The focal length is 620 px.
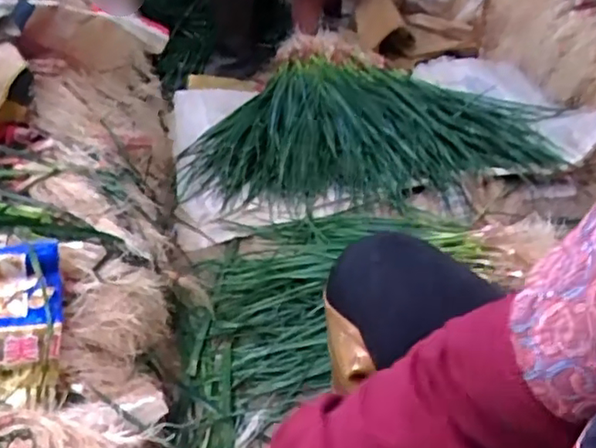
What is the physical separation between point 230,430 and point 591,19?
116.1 centimetres

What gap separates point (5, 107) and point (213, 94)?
0.824 meters

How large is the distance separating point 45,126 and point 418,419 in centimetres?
75.6

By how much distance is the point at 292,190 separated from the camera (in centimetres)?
129.7

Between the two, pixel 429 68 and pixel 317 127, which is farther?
pixel 429 68

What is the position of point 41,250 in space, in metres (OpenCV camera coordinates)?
(-0.282, 0.029, 0.678)

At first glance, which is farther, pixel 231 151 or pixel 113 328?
pixel 231 151

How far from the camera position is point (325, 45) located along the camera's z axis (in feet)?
5.639

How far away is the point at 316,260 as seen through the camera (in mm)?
1021

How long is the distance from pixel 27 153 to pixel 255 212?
1.565ft

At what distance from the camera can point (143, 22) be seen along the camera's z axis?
1005 mm

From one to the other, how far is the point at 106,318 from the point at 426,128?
0.879 meters

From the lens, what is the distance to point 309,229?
1219 mm

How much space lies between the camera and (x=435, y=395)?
40.4cm

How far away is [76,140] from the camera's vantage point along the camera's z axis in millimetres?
963

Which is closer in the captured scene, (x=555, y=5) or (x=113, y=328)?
(x=113, y=328)

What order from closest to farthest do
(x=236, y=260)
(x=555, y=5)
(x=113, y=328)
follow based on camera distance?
(x=113, y=328)
(x=236, y=260)
(x=555, y=5)

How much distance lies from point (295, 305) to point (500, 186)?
582 millimetres

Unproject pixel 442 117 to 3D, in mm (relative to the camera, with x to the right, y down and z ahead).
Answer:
(342, -253, 1456)

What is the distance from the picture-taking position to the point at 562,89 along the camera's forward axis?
138.1cm

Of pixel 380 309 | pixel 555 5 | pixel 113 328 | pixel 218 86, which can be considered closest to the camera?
pixel 380 309

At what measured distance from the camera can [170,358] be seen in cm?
100.2

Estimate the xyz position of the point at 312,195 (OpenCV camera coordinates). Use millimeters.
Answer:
(30, -60, 1276)
